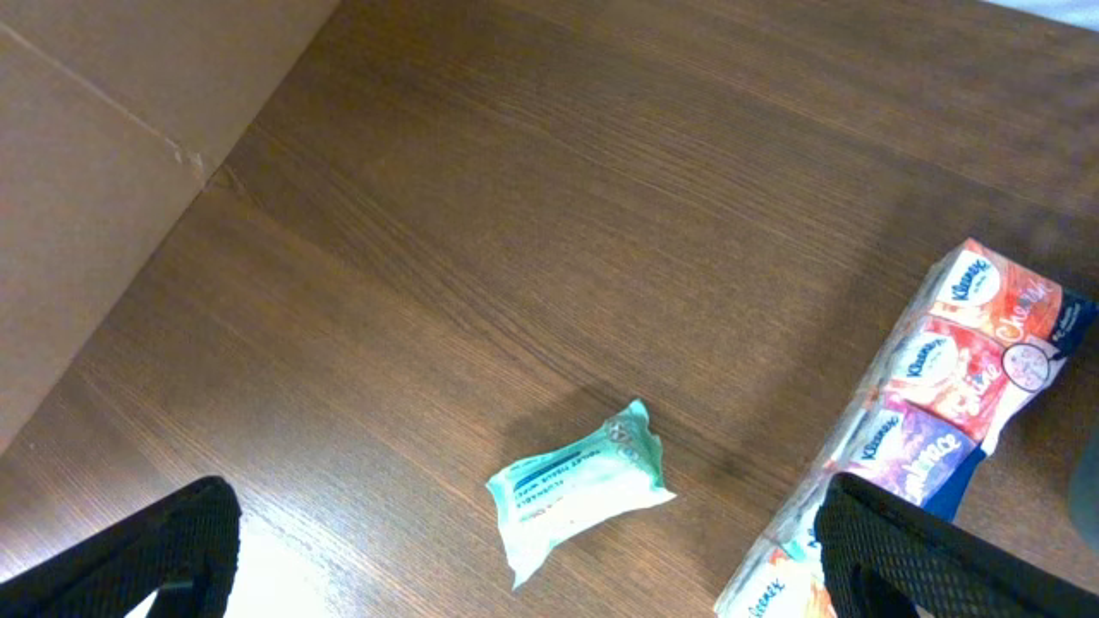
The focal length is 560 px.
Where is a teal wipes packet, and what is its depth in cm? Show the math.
Position in the image: (562, 490)
Edge pixels: (501, 532), (662, 448)
Apparent size = sqrt((662 - 501)^2 + (532 - 448)^2) = 182 px
Physical size ≈ 11.4 cm
Distance from the camera = focal length * physical size / apparent size = 560 * 11.4 / 182 = 35.1 cm
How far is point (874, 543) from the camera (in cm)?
7.2
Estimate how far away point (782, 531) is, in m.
0.318
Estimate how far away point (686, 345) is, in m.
0.396
